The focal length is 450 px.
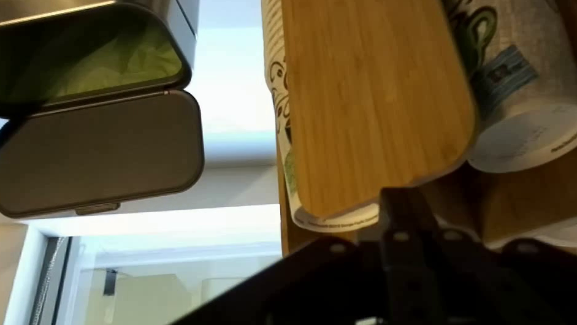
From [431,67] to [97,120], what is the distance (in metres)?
0.396

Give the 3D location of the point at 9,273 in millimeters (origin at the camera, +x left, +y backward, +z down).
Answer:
(553, -931, 221)

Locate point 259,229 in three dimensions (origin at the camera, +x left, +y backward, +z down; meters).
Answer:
(0.070, -1.102, 0.164)

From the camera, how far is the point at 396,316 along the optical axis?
0.086 m

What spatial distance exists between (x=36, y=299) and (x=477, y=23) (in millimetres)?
1070

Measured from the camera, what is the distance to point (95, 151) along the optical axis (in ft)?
1.589

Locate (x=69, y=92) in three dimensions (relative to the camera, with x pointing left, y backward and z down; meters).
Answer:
(0.237, -0.509, -0.076)

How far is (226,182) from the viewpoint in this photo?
101.1 cm

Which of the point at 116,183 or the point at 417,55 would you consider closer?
the point at 417,55

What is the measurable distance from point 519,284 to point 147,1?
40.0 centimetres

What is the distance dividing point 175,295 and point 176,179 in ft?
4.473

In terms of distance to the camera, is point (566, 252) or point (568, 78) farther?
point (568, 78)

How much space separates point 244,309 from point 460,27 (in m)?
0.177

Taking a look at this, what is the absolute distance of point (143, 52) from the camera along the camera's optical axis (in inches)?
20.13

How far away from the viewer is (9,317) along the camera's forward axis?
0.901 m

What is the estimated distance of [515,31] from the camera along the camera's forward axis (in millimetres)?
196

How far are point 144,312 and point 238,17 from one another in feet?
4.358

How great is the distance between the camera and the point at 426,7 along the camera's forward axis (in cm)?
21.1

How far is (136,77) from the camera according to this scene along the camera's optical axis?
19.68 inches

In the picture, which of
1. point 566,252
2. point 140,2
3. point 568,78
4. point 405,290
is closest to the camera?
point 405,290

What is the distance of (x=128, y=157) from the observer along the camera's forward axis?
1.561 feet

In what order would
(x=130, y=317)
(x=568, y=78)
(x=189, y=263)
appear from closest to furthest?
(x=568, y=78) → (x=189, y=263) → (x=130, y=317)
